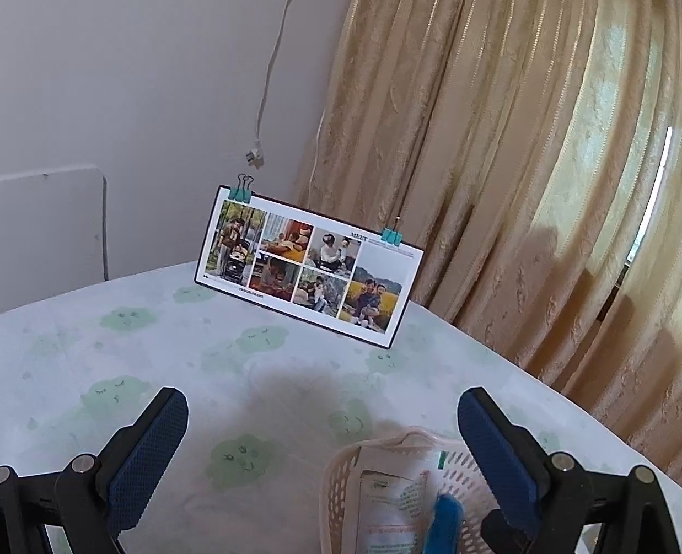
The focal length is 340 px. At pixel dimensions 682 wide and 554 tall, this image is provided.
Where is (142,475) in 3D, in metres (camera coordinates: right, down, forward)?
(-0.052, 0.052, 0.067)

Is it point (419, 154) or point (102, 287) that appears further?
point (419, 154)

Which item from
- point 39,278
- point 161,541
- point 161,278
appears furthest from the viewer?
point 39,278

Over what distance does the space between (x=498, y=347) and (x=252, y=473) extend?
88.1 centimetres

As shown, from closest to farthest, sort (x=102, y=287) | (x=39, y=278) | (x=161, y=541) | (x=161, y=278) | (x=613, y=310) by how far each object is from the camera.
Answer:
(x=161, y=541)
(x=102, y=287)
(x=161, y=278)
(x=39, y=278)
(x=613, y=310)

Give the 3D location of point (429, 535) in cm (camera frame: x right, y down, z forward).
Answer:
(6.9, 18.9, 19.1)

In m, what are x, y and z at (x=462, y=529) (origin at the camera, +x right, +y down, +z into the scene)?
(0.097, 0.191, 0.195)

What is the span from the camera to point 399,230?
3.269 feet

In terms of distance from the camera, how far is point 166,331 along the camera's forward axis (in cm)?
35.3

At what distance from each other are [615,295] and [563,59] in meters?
0.62

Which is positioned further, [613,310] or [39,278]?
[613,310]

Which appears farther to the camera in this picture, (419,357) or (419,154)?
(419,154)

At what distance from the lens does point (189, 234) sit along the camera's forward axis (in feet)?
3.22

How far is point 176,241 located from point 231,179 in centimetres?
26.1

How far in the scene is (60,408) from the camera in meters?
0.21

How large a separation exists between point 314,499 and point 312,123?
1146mm

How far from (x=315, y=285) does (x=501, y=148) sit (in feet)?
2.12

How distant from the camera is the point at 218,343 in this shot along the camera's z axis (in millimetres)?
368

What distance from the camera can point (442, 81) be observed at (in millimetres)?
824

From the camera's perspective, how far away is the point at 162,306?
0.39m

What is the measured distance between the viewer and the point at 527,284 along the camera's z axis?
0.85m

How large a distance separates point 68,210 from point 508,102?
114.4cm

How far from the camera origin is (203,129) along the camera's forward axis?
2.770 ft
